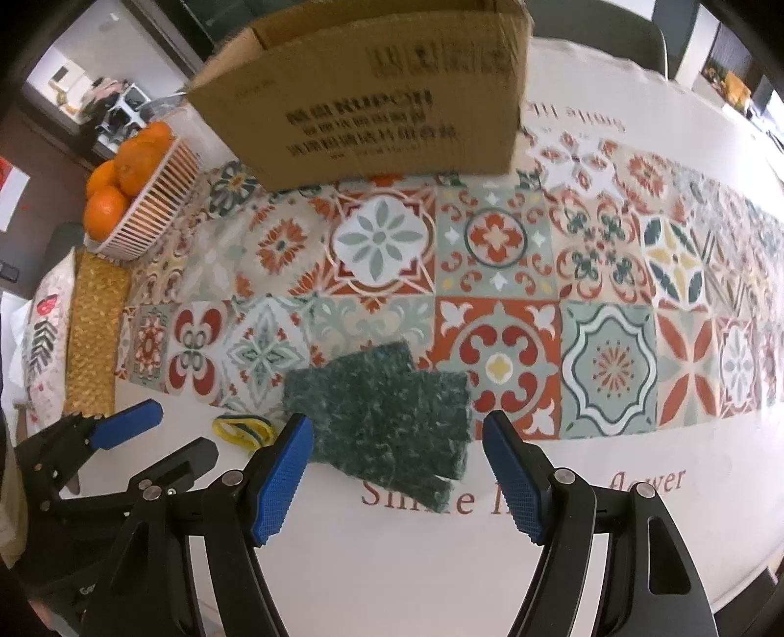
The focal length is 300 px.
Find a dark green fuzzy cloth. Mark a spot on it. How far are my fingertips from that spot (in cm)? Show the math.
Where the fingertips would meet: at (399, 420), depth: about 12.9 cm
Dark green fuzzy cloth: at (387, 411), depth: about 17.9 cm
Forward = object depth - fingertip depth = 17.9 - 12.9 = 5.0 cm
Right of the fingertips: about -0.6 cm
Down from the fingertips: about 0.9 cm
Straight-line distance = sqrt(forward^2 + right^2 + down^2) = sqrt(5.0^2 + (-0.6)^2 + 0.9^2) = 5.1 cm
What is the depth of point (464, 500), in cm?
18.6
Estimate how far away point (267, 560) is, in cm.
19.9
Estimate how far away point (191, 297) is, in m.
0.266
